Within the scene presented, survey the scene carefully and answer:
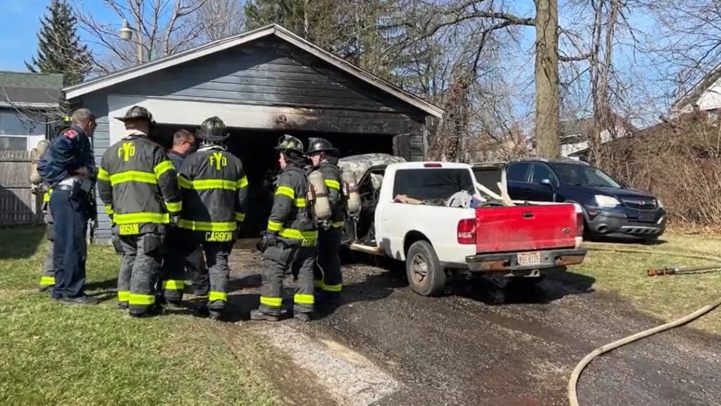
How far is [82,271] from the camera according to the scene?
6.98 m

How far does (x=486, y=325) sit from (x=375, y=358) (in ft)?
5.84

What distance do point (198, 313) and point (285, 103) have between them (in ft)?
26.4

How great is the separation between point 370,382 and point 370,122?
1032 centimetres

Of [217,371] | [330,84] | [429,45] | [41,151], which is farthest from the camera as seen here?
[429,45]

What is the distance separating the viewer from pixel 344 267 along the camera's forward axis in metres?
10.6

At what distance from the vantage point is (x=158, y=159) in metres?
6.12

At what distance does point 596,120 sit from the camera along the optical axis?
837 inches

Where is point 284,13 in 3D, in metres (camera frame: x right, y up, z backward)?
(-3.73, 9.23, -30.38)

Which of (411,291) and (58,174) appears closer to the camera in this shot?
(58,174)

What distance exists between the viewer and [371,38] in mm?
24688

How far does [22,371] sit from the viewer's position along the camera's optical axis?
187 inches

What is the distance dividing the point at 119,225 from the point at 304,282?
1.98 m

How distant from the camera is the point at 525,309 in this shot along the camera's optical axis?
7.81m

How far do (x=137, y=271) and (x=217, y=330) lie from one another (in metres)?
0.96

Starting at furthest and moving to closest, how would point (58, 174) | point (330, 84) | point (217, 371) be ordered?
1. point (330, 84)
2. point (58, 174)
3. point (217, 371)

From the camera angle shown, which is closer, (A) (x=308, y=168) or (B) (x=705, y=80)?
(A) (x=308, y=168)

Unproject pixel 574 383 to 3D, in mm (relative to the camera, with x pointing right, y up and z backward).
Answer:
(1718, -1447, -4988)

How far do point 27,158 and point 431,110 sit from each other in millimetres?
11763

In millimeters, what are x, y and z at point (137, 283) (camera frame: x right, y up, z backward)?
(-2173, -779, -6070)

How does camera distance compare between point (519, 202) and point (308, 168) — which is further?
point (519, 202)

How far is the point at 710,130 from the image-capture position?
1634 centimetres

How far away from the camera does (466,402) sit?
4766 millimetres
